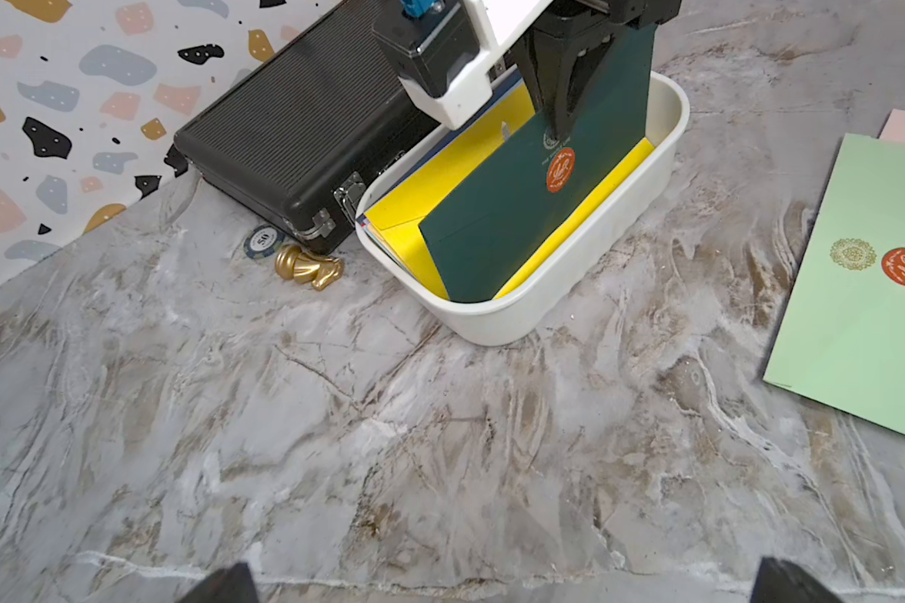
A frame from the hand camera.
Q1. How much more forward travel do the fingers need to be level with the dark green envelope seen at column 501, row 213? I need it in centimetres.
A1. 24.5 centimetres

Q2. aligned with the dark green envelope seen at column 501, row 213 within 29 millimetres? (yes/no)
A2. yes

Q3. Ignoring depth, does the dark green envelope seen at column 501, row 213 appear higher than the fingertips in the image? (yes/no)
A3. yes

